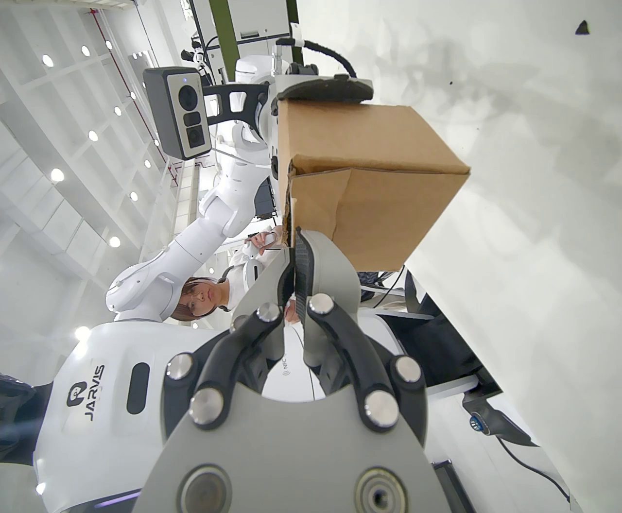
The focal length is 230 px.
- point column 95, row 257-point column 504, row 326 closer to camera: point column 504, row 326
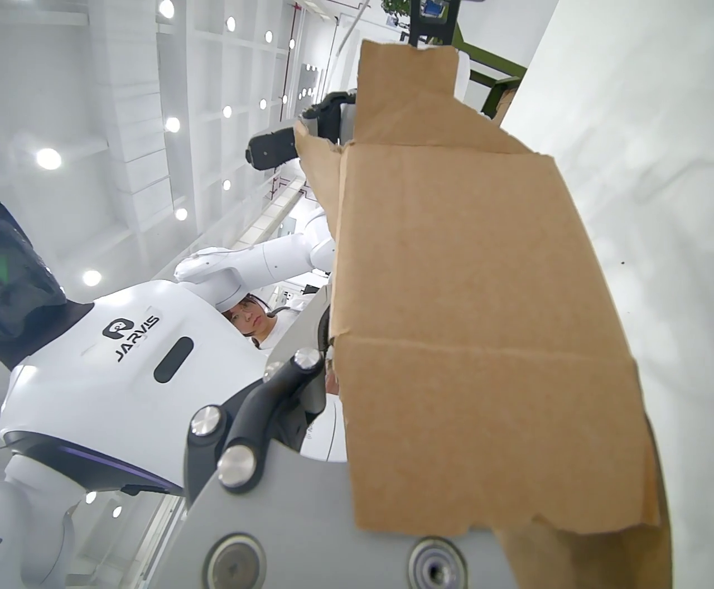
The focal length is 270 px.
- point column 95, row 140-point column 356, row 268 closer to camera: point column 356, row 268
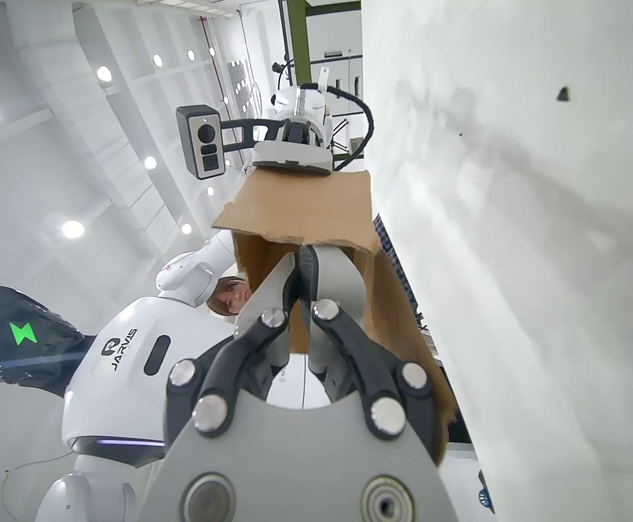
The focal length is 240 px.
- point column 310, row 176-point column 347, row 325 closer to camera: point column 347, row 325
